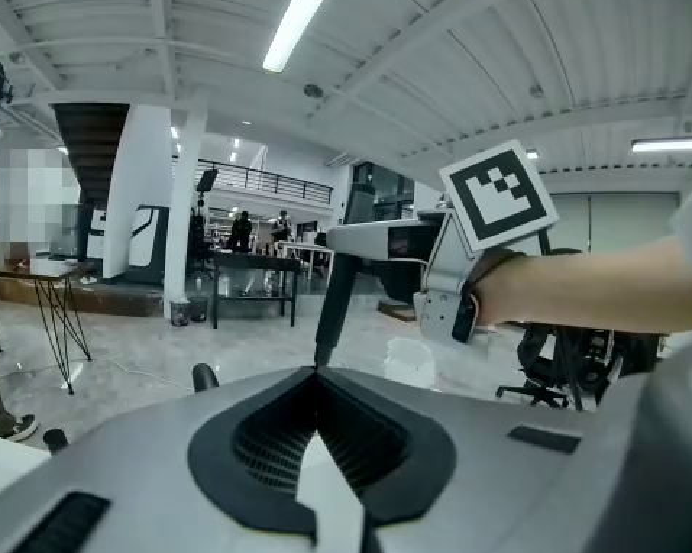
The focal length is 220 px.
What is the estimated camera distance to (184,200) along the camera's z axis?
1.94 meters

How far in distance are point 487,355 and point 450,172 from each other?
3059mm

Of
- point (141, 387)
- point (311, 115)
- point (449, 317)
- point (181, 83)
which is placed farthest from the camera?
point (311, 115)

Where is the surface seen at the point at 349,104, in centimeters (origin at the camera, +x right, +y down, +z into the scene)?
(10.7, -214.6, 230.4)

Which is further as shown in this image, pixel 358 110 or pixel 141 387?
pixel 358 110

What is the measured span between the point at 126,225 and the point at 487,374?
15.087 feet

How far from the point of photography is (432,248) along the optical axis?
16.8cm

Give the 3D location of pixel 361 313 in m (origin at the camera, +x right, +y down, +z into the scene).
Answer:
(0.258, 0.618, 3.666)

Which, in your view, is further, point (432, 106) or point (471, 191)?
point (432, 106)

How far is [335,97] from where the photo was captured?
208.1cm

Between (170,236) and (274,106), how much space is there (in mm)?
2152

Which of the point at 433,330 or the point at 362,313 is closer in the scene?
the point at 433,330

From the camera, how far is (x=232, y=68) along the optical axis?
5.108 feet

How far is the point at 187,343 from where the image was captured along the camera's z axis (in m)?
1.68

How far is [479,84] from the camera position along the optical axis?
165.3 centimetres

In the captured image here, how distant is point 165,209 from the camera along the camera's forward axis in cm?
214.9

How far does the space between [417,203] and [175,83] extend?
5179 mm

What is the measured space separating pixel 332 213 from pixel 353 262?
21.525ft

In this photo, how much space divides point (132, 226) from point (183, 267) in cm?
111.5

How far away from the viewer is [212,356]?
1.60m

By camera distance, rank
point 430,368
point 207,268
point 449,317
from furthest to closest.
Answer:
point 207,268 > point 430,368 > point 449,317

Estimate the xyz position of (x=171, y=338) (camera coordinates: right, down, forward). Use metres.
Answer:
(-1.643, 0.629, 1.680)

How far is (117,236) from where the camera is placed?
1.82 m
